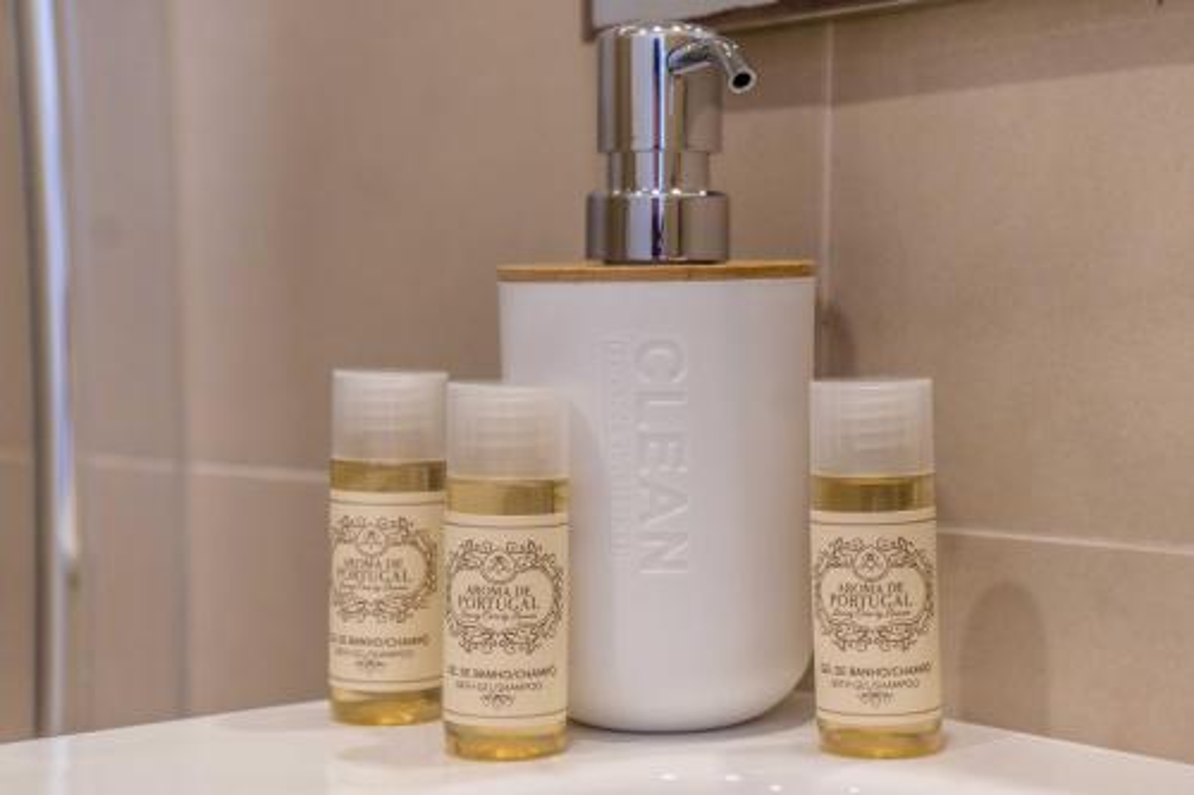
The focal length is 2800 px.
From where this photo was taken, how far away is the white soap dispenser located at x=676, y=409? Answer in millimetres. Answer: ~652 millimetres.
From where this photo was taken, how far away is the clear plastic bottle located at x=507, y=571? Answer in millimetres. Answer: ~631 millimetres.
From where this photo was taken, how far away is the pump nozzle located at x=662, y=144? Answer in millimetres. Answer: ~665 millimetres.
